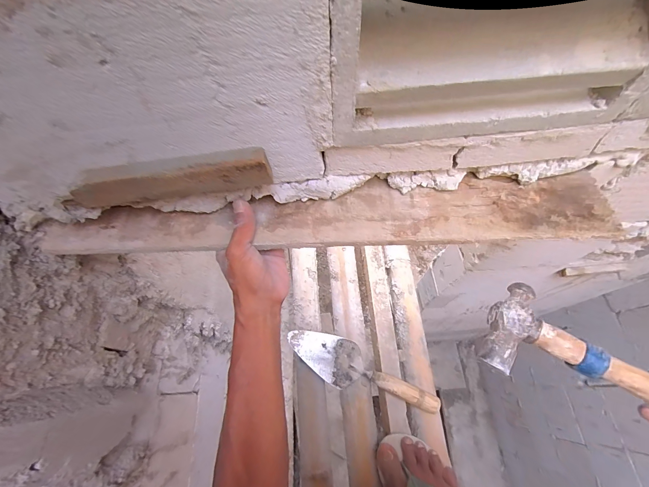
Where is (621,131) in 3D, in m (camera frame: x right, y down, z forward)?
(0.327, -0.123, 0.314)

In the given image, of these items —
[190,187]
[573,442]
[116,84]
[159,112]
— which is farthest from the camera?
[573,442]

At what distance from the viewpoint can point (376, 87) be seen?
0.252 metres

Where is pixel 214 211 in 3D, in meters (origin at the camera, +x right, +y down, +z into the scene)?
(-0.146, -0.042, 0.377)

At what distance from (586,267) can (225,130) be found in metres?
0.869

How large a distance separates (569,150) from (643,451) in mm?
1228

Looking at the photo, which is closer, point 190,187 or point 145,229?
point 190,187

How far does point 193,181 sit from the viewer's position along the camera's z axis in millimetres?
305

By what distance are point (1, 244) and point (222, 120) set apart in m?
0.334

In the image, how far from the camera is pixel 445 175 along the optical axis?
36.1 centimetres

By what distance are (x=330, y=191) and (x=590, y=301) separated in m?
1.254

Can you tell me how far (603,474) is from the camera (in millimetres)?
1070

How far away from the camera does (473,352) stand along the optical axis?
79.17 inches

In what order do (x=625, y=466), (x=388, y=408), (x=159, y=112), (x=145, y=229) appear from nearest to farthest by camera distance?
(x=159, y=112)
(x=145, y=229)
(x=388, y=408)
(x=625, y=466)

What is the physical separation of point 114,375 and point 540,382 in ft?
5.701

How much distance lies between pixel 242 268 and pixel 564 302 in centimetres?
139.3

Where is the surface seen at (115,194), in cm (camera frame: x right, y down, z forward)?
(-23.3, -5.5, 31.8)

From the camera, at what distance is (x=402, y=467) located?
1.536ft

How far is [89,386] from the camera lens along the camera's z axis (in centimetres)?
44.9

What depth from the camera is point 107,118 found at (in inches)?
10.10

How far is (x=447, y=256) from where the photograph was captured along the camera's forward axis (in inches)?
31.26

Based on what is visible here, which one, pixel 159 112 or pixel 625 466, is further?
pixel 625 466

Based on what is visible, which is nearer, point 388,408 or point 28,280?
point 28,280
